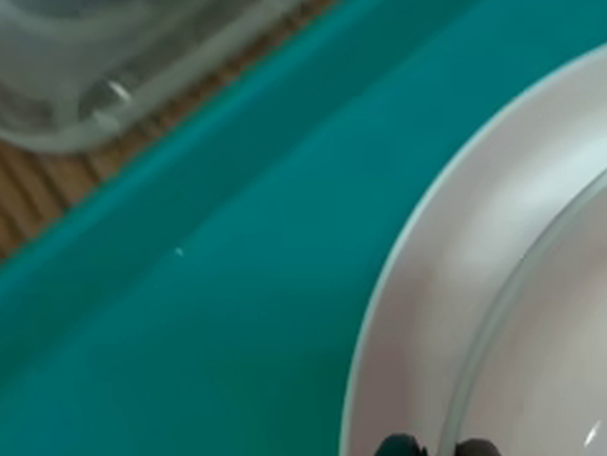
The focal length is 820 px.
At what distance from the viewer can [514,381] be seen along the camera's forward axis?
0.12 meters

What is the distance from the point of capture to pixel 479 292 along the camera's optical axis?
154 millimetres

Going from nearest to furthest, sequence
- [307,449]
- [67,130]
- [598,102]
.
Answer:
[598,102], [307,449], [67,130]

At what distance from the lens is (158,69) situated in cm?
20.2

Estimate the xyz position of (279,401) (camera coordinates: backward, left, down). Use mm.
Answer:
(-177, 4, 36)

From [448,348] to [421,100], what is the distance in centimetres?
6.5

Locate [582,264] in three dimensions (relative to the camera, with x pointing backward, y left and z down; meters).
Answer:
(-0.117, -0.041, 0.005)

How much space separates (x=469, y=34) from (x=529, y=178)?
5.4 centimetres

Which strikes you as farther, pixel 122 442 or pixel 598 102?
pixel 122 442

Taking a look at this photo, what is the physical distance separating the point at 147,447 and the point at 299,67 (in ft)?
0.28

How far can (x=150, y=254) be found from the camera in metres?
0.19

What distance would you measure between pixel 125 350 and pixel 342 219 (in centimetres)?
5.4

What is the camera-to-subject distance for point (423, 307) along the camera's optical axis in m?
0.15

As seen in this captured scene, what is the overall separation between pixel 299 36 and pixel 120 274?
0.07 metres

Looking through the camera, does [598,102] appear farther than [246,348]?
No

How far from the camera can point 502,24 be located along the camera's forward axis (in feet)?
0.64

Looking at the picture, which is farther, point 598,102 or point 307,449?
point 307,449

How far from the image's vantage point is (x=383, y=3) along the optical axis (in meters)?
0.19

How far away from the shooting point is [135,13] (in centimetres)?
20.2

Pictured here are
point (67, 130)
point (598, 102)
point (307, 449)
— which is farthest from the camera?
point (67, 130)

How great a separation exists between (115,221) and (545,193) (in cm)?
9.1

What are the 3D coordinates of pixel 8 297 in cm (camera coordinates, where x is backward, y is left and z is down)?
(-18.1, 5.9, 1.4)

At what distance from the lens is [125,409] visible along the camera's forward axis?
182 mm
